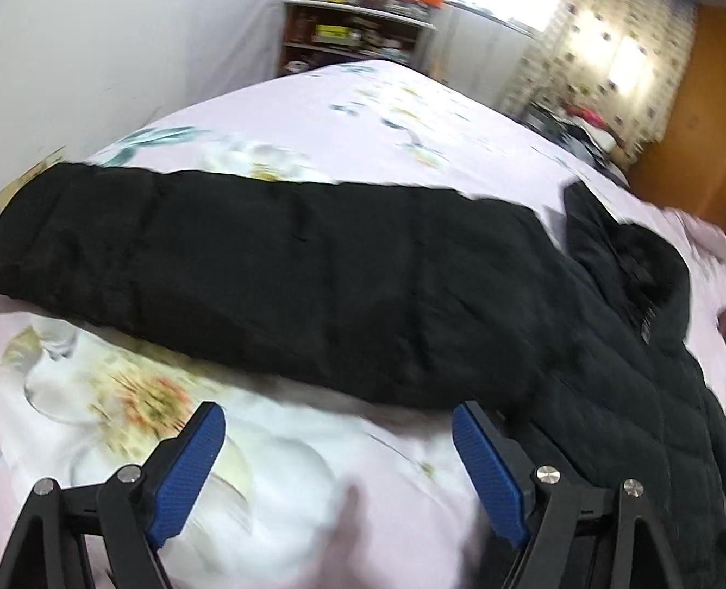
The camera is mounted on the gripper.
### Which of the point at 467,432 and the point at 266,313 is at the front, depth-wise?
point at 467,432

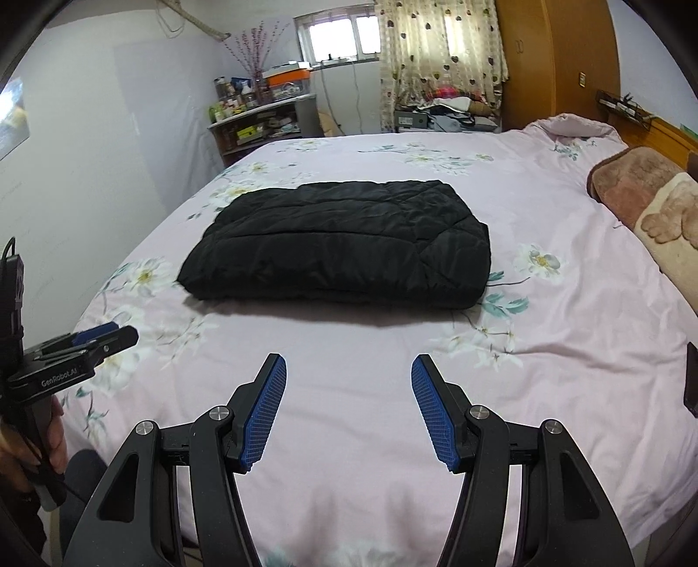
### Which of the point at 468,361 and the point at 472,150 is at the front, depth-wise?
point at 468,361

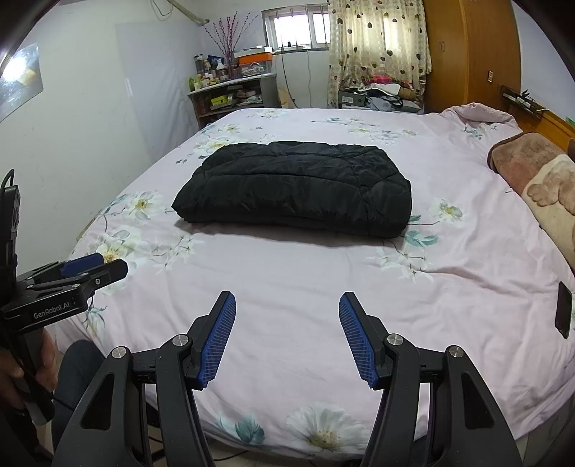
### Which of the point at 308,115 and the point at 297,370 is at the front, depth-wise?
point at 297,370

